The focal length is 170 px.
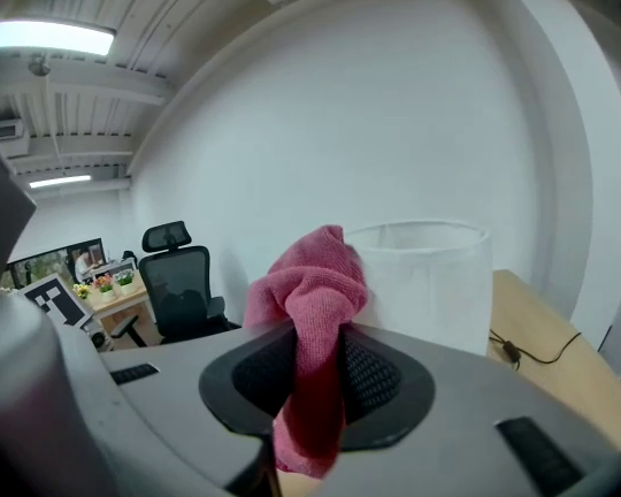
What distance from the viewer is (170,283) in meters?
1.012

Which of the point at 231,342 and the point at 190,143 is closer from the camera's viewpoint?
the point at 231,342

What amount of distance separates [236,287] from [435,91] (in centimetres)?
193.8

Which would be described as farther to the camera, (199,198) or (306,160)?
(199,198)

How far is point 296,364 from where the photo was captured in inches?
3.67

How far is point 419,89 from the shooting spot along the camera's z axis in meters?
0.548

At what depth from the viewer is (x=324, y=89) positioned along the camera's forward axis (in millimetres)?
747

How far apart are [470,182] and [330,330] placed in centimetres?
94.8

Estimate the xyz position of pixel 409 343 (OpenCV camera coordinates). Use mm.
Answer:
(46, 45, 69)

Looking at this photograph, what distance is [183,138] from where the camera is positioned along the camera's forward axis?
4.665 ft

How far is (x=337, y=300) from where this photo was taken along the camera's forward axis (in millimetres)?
99

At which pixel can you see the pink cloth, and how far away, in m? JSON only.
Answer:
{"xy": [309, 298], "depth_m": 0.100}

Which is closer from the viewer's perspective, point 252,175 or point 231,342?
point 231,342

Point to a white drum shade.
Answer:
[424,282]

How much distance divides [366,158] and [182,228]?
123.8cm

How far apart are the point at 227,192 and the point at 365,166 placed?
105.5cm

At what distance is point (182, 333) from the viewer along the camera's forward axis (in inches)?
39.22

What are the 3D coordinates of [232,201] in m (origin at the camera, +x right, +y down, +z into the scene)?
(-0.605, -0.352, 1.255)

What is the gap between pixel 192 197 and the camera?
1511mm
